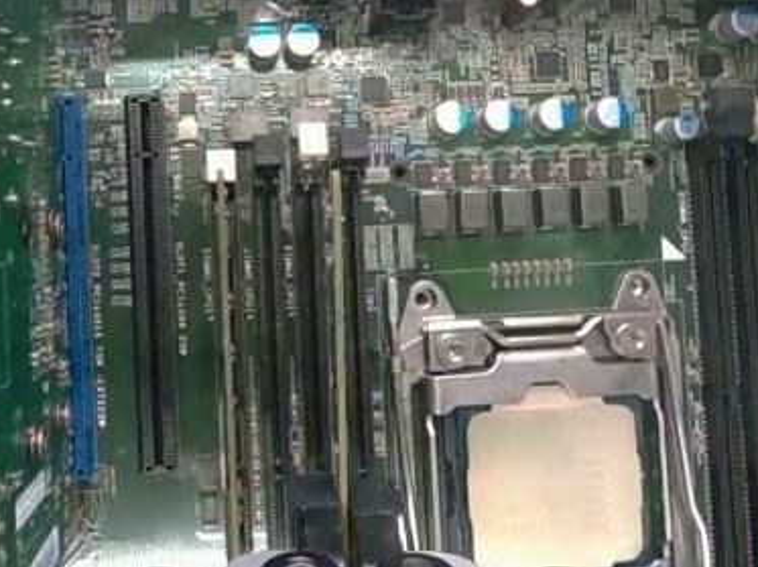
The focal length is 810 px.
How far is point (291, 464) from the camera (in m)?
0.194
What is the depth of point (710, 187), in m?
0.206
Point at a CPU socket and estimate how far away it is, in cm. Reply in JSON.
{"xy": [557, 460], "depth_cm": 19.6}
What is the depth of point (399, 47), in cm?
20.6
